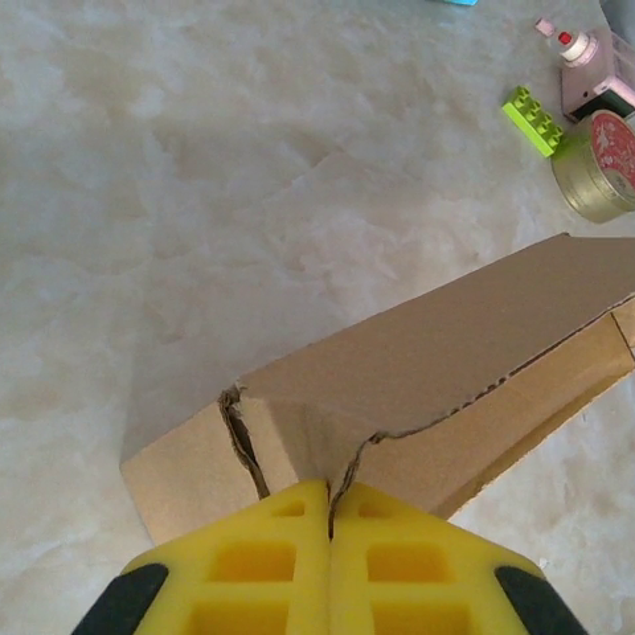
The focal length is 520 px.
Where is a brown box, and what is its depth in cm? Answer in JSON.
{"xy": [421, 400], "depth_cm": 8.6}
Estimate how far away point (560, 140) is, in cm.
47.8
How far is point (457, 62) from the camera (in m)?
0.45
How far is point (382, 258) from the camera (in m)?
0.35
